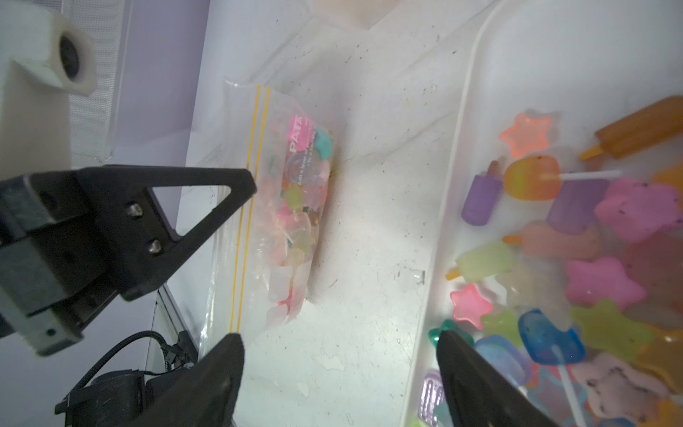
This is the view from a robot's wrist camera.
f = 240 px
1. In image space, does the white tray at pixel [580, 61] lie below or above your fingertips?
Above.
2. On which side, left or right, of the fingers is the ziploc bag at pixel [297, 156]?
Left.
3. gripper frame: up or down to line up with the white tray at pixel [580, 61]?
Up.
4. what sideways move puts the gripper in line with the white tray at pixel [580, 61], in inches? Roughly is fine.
5 in right.
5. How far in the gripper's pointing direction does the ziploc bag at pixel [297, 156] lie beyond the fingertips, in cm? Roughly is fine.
12 cm.
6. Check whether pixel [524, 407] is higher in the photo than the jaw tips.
No.
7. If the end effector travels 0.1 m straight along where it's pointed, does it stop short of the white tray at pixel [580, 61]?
No.
